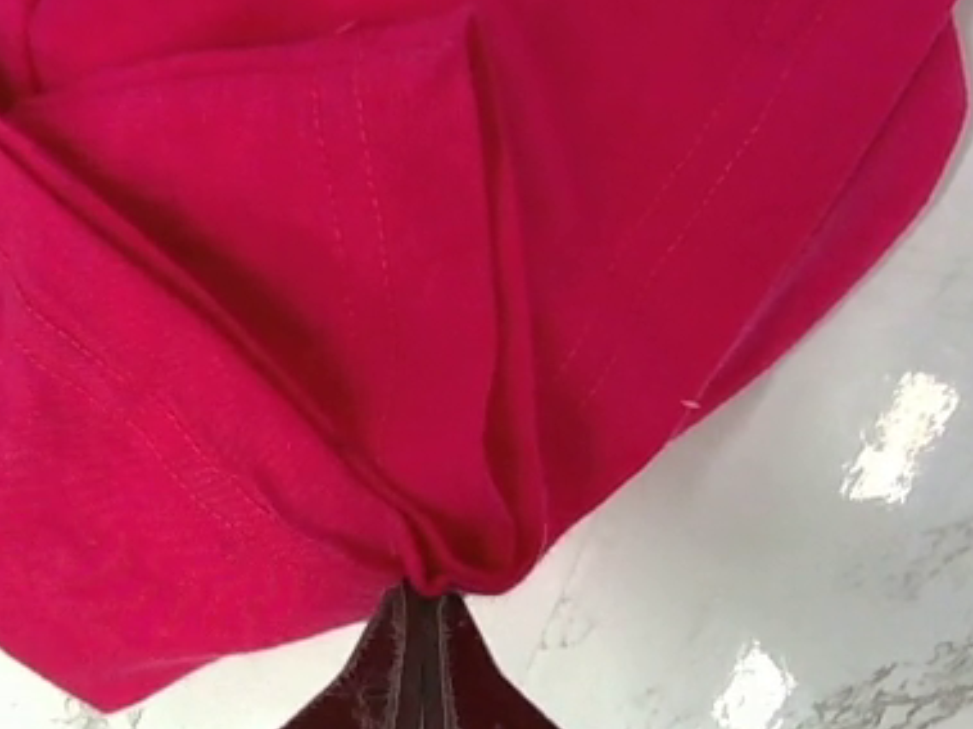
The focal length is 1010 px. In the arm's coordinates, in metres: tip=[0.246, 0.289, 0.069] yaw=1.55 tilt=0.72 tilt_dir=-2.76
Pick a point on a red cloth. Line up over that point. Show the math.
Red cloth: pixel (255, 234)
Spot straight below the gripper: (517, 523)
Error right in the image ≈ -0.023 m
Error up in the image ≈ 0.056 m
Image right, in the arm's axes = (cos(yaw), sin(yaw)) = (cos(1.55), sin(1.55)) = (0.021, 1.000)
Image up, in the arm's axes = (-sin(yaw), cos(yaw)) = (-1.000, 0.021)
Move = error right × image right + error up × image up = -0.023 × (0.021, 1.000) + 0.056 × (-1.000, 0.021) = (-0.056, -0.022) m
Goal = tip + move = (0.246, 0.289) + (-0.056, -0.022) = (0.190, 0.267) m
Length of the move = √((-0.056)² + (-0.022)²) = 0.060 m
Lined up already (within 0.02 m)? 0.060 ≥ 0.02, so no
